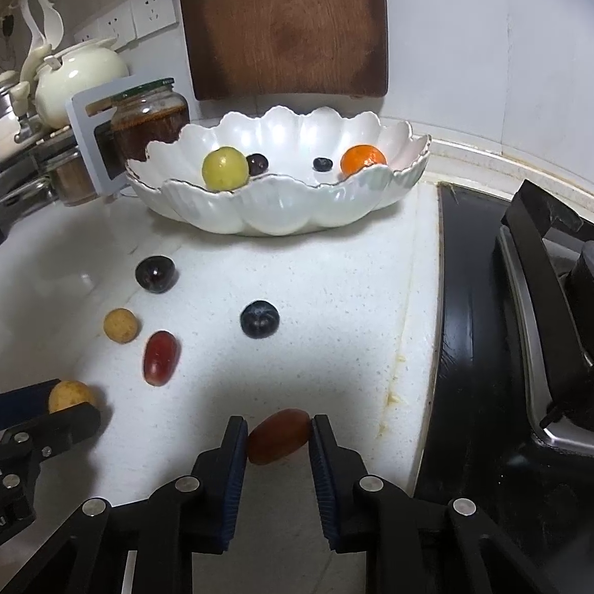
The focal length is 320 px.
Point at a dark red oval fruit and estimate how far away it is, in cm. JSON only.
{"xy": [280, 435], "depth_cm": 11.8}
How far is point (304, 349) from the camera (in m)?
0.17
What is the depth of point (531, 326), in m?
0.14
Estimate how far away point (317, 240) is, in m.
0.23
